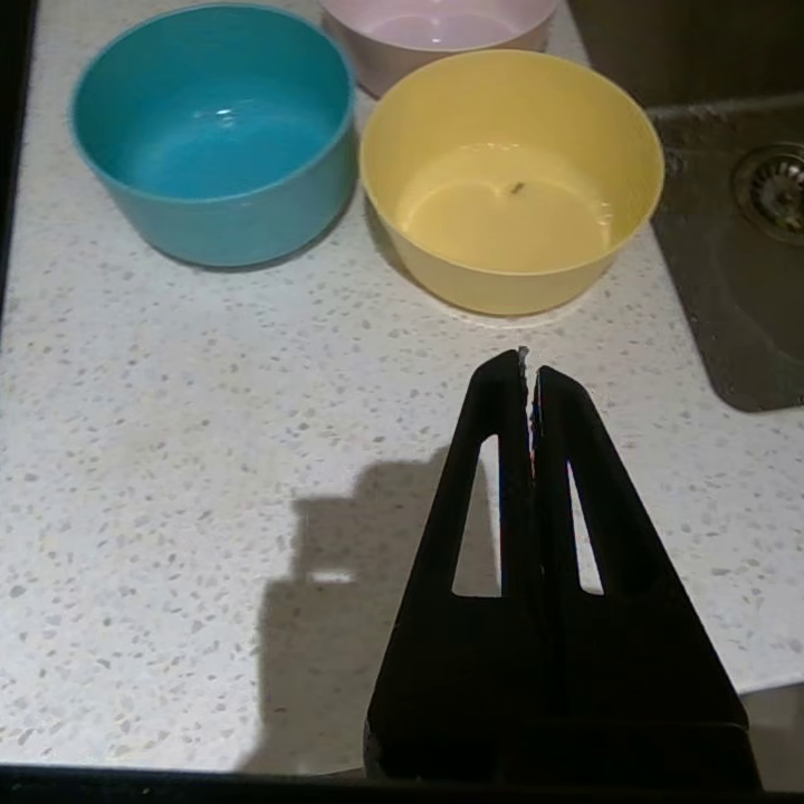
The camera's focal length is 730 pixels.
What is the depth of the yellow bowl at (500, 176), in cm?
31.9
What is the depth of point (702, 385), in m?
0.305
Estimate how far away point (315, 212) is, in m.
0.305
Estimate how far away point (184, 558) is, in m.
0.268
